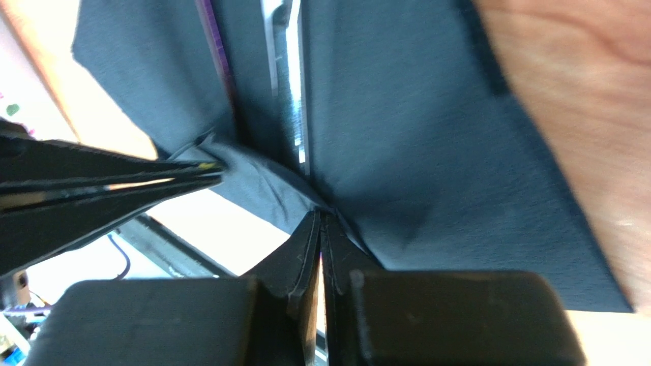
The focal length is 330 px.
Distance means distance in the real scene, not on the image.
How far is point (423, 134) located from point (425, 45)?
26mm

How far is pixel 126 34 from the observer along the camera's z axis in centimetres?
15.1

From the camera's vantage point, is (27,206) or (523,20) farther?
(27,206)

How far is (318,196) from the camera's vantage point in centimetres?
14.1

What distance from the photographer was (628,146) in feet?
0.235

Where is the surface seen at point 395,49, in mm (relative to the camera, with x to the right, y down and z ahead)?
(19, -35, 86)

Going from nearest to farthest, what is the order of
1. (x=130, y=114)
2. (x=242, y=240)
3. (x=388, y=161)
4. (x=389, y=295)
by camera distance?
(x=389, y=295) → (x=388, y=161) → (x=130, y=114) → (x=242, y=240)

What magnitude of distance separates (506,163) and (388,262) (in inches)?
2.81

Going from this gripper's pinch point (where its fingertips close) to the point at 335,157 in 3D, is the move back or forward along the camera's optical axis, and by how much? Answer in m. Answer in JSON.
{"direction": "back", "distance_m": 0.025}

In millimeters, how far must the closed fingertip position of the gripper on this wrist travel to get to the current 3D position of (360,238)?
20

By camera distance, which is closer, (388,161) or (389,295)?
(389,295)

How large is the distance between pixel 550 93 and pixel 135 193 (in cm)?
13.6

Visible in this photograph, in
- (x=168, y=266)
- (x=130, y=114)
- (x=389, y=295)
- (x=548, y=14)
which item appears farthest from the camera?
(x=168, y=266)

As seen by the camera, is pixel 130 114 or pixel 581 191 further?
pixel 130 114

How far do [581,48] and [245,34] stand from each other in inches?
3.69

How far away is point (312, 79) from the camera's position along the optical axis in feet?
0.355

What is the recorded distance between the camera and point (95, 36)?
0.544 ft

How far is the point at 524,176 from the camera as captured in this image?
8.7 cm

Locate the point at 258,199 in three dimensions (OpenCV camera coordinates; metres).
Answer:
(-0.032, 0.009, 0.165)

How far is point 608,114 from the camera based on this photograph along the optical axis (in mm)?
70

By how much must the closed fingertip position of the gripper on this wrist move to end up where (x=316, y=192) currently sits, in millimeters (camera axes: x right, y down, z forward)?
(-2, -12, -8)

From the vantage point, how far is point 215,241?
0.275 meters

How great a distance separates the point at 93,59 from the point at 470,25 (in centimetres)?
19.8

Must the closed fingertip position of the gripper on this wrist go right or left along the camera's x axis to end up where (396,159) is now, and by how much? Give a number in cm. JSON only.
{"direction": "right", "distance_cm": 2.6}

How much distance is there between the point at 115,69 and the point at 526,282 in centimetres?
20.8

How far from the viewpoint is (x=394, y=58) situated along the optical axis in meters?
0.087

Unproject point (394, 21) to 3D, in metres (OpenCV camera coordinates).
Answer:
(0.018, -0.040, 0.081)
